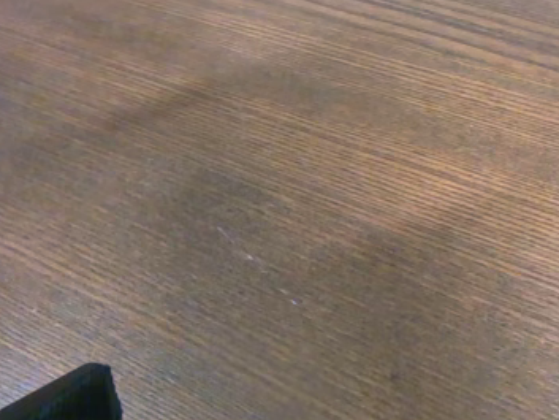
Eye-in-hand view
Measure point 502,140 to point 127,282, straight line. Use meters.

About 0.166 m.

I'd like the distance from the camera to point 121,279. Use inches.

Maybe 8.5 in.

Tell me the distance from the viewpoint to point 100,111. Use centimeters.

Somewhere near 26.5 cm.

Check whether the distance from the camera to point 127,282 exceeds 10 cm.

yes

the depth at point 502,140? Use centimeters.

That's 21.0 cm.

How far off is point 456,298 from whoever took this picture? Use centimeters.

Point 456,298 sits about 18.2 cm away.

